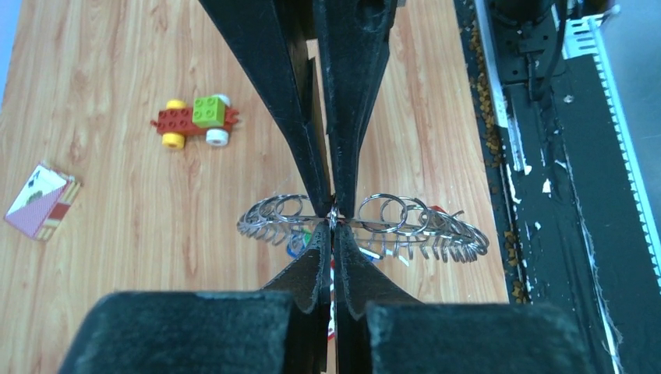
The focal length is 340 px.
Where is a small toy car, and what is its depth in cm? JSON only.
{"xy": [207, 120], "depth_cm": 40.7}
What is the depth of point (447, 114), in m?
0.404
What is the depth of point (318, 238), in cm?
12.2
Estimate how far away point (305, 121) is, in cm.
11.1
